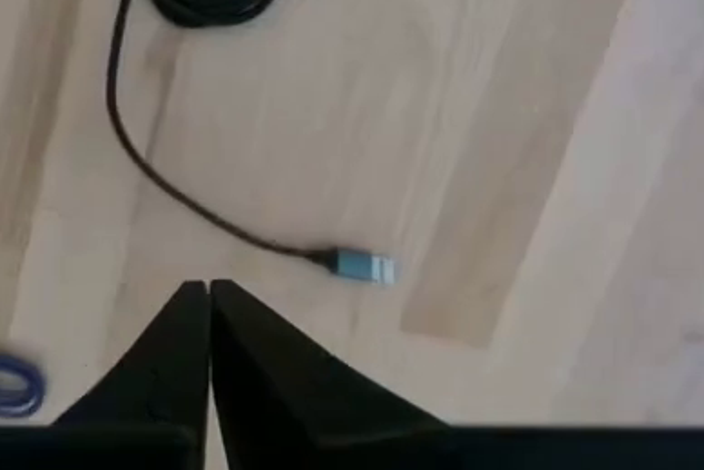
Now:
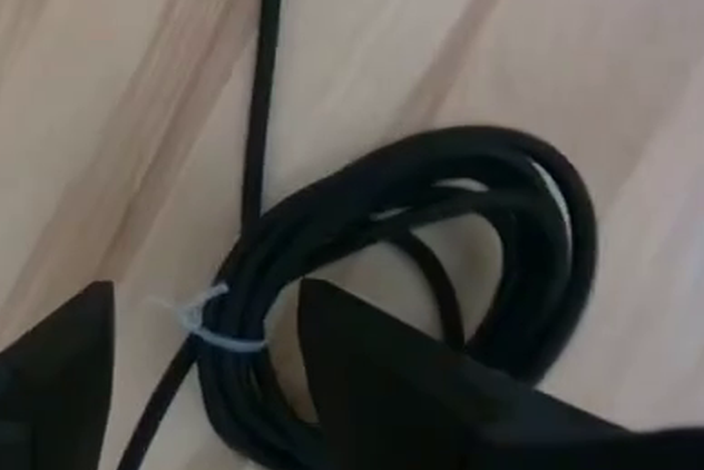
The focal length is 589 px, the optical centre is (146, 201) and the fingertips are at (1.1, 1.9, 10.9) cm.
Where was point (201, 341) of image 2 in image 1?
out of view
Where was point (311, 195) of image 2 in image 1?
out of view
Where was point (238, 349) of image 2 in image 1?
out of view
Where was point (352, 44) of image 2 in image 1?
out of view
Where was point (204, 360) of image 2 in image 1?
out of view
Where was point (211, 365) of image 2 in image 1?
out of view
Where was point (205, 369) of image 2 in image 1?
out of view
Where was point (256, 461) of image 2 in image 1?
[193, 27]
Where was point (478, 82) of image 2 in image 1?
out of view
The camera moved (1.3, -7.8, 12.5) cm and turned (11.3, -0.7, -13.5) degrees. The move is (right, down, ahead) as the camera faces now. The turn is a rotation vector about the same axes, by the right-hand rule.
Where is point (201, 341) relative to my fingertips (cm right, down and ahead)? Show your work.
Match in image 1: out of view, so can't triangulate
Depth by eye ≈ 13.1 cm
Right of the camera = (x - centre x) × depth / focal length = (201 - 146) × 13.1 / 589 = 1.2 cm
Down from the camera = (y - centre y) × depth / focal length = (341 - 201) × 13.1 / 589 = 3.1 cm
Offset = (right, down, depth) - fingertips = (1.2, 3.1, 13.1) - (1.1, 1.9, 10.9) = (0.1, 1.2, 2.2) cm
Would closing now pinch that exact spot? no
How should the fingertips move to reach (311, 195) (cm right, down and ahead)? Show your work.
Match in image 1: out of view, so can't triangulate
Depth by eye ≈ 12.7 cm
Right of the camera = (x - centre x) × depth / focal length = (311 - 146) × 12.7 / 589 = 3.6 cm
Down from the camera = (y - centre y) × depth / focal length = (195 - 201) × 12.7 / 589 = -0.1 cm
Offset = (right, down, depth) - fingertips = (3.6, -0.1, 12.7) - (1.1, 1.9, 10.9) = (2.5, -2.0, 1.8) cm
Would closing now pinch that exact spot? no
